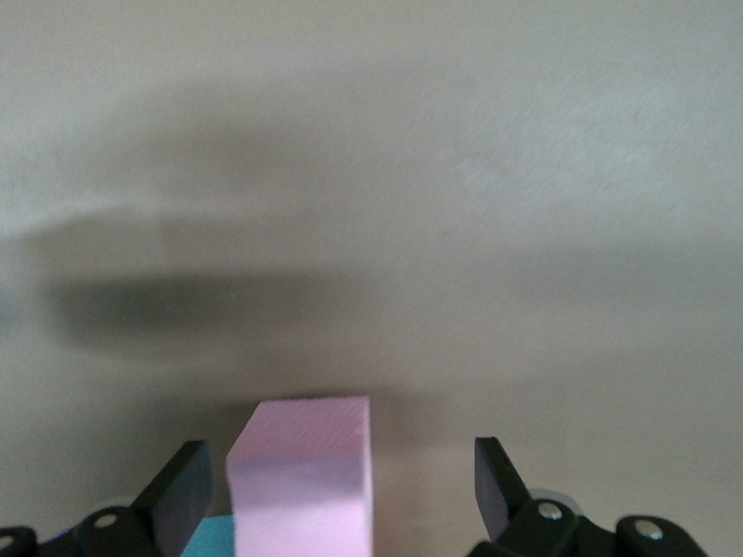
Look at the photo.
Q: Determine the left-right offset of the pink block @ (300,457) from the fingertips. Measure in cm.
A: 2.0 cm left.
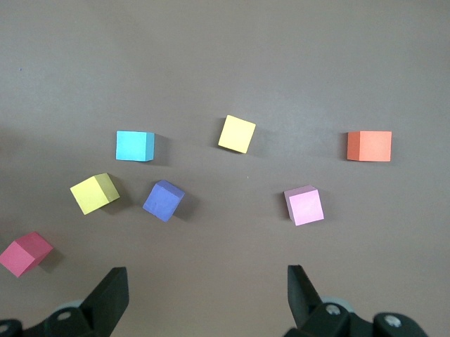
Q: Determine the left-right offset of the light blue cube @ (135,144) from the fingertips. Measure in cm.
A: 16.9 cm left.
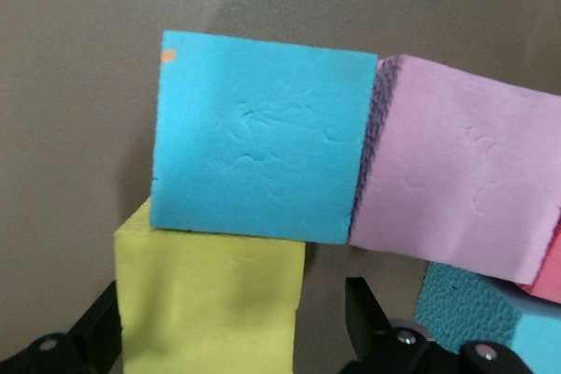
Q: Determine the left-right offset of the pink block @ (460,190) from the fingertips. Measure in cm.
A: 6.8 cm right.
